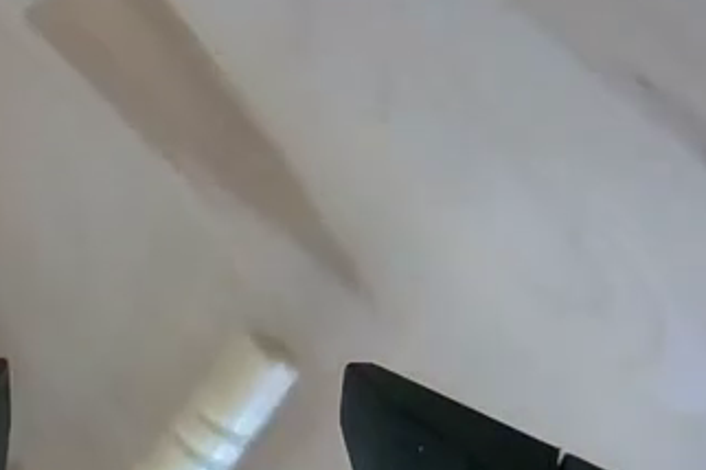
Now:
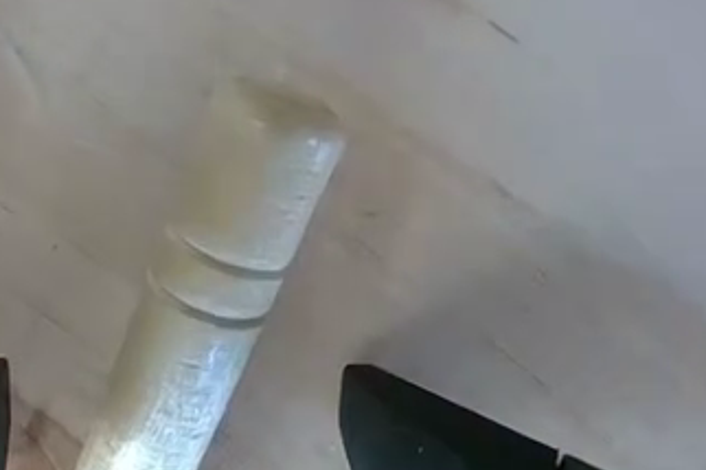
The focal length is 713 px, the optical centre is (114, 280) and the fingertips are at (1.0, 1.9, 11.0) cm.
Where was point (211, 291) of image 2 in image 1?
[201, 438]
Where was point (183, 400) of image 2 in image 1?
out of view
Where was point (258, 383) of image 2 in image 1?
out of view
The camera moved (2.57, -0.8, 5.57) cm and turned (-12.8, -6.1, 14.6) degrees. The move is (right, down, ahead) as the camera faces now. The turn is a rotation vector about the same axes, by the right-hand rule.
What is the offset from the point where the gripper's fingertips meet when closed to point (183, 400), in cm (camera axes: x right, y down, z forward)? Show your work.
Same point in image 1: out of view, so can't triangulate
Depth by eye ≈ 9.8 cm
Right of the camera = (x - centre x) * depth / focal length = (183 - 114) * 9.8 / 713 = 0.9 cm
Down from the camera = (y - centre y) * depth / focal length = (400 - 280) * 9.8 / 713 = 1.6 cm
Offset = (right, down, depth) - fingertips = (0.9, 1.6, 9.8) - (1.0, 1.9, 11.0) = (-0.1, -0.3, -1.2) cm
Would closing now pinch that exact spot? yes
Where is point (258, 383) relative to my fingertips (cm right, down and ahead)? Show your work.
Same point in image 1: out of view, so can't triangulate
Depth by eye ≈ 11.5 cm
Right of the camera = (x - centre x) * depth / focal length = (258 - 114) * 11.5 / 713 = 2.3 cm
Down from the camera = (y - centre y) * depth / focal length = (383 - 280) * 11.5 / 713 = 1.7 cm
Offset = (right, down, depth) - fingertips = (2.3, 1.7, 11.5) - (1.0, 1.9, 11.0) = (1.3, -0.2, 0.5) cm
Would closing now pinch that exact spot? maybe
